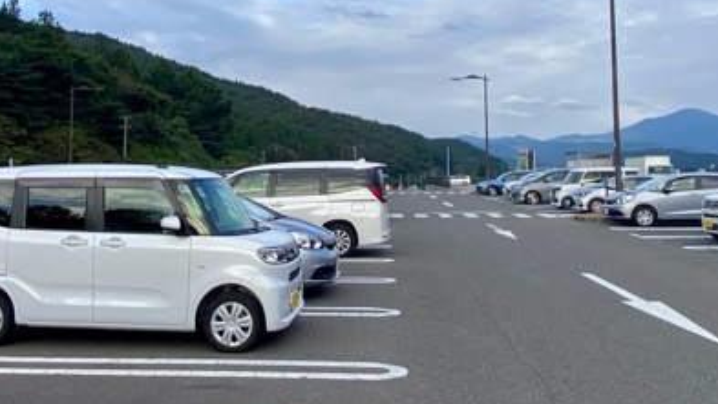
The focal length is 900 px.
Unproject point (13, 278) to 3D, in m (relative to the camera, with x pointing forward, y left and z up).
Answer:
(8.49, 3.34, -0.74)

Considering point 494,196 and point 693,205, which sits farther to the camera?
point 494,196

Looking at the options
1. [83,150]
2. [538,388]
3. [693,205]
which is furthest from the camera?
[83,150]

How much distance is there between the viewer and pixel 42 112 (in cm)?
7200

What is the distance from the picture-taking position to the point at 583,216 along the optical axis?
3178cm

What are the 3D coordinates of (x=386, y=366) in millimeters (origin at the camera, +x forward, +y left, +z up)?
(7909, -240, -1460)

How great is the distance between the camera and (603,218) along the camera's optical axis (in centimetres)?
3029

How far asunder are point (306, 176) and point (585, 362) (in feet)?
32.0

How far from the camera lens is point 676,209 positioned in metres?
26.0

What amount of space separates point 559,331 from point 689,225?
745 inches

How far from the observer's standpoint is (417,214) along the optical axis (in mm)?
34178

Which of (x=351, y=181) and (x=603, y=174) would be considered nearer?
(x=351, y=181)

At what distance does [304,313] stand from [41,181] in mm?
3670

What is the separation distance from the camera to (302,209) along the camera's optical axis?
669 inches

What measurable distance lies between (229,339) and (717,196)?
51.5 ft

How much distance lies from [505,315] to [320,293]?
296cm

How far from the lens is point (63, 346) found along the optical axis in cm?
869

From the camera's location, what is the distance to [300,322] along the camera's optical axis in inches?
402

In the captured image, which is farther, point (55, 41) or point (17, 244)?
point (55, 41)

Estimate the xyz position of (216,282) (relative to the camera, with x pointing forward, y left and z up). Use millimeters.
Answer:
(8290, 1333, -753)

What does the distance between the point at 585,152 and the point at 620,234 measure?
183ft

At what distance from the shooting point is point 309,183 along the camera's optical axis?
17111 millimetres

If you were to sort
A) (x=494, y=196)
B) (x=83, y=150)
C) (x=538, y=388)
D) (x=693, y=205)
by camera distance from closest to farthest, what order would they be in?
(x=538, y=388), (x=693, y=205), (x=494, y=196), (x=83, y=150)
